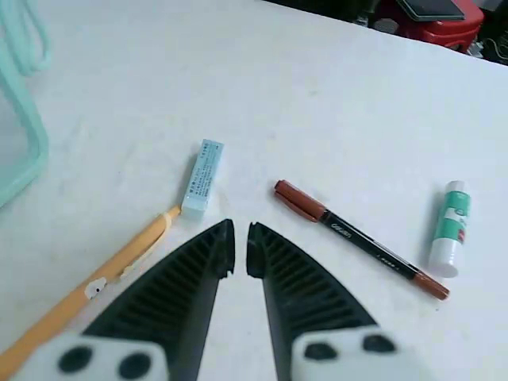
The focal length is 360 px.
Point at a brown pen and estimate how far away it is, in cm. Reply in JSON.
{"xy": [357, 239], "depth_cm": 26.1}
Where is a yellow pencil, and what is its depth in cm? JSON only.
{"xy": [96, 286], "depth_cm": 21.4}
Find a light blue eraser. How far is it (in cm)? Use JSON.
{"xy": [200, 179], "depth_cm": 26.1}
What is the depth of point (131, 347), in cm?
7.5
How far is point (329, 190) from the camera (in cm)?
29.0
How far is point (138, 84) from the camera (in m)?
0.314
